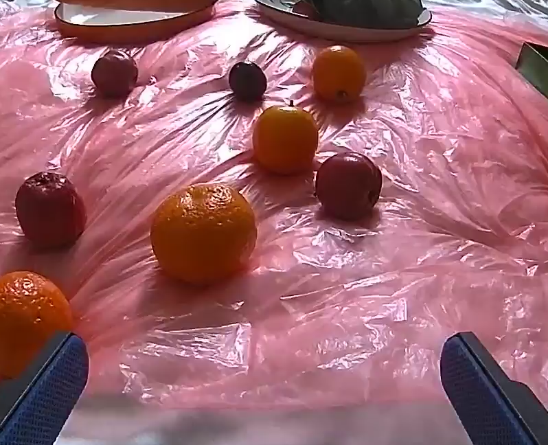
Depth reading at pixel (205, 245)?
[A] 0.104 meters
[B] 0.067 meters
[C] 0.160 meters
[C]
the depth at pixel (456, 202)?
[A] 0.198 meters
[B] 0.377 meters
[A]
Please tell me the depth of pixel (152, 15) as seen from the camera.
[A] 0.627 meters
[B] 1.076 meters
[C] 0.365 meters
[C]
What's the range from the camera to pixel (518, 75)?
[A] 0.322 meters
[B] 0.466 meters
[A]
